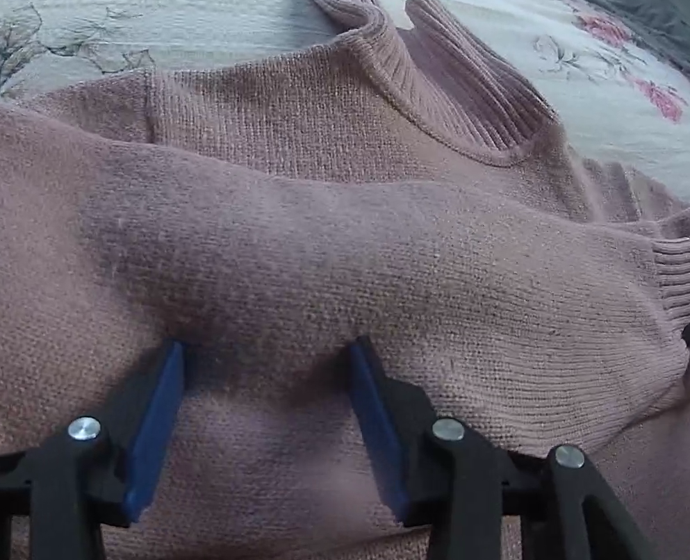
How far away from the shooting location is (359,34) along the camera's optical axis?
0.18 metres

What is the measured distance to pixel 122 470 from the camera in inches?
2.55

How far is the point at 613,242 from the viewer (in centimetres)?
22.6

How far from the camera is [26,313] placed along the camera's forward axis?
0.09m

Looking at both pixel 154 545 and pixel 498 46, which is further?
pixel 498 46

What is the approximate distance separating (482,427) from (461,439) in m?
0.05

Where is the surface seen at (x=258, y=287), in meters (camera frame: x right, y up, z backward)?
(-0.024, -0.002, -0.115)

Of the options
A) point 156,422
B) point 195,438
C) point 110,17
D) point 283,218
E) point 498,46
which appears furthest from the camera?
point 498,46

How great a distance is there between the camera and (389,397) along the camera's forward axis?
9.6cm

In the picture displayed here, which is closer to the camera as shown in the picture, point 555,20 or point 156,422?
point 156,422

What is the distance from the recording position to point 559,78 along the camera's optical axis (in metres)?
0.34

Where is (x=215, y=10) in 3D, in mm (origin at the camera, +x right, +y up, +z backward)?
(-72, 163, -212)

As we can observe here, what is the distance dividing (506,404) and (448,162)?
118mm

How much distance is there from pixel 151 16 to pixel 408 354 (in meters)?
0.22

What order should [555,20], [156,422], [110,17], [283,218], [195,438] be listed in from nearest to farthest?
1. [156,422]
2. [195,438]
3. [283,218]
4. [110,17]
5. [555,20]

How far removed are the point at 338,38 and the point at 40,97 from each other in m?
0.14

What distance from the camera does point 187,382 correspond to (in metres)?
0.11

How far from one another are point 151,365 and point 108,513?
0.04 metres

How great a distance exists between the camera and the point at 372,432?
0.318 feet

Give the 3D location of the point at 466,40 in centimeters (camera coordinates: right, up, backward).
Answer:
(9.4, 16.6, -26.3)

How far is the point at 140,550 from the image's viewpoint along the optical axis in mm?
82

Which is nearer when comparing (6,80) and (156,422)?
(156,422)

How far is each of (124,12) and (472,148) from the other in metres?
0.22
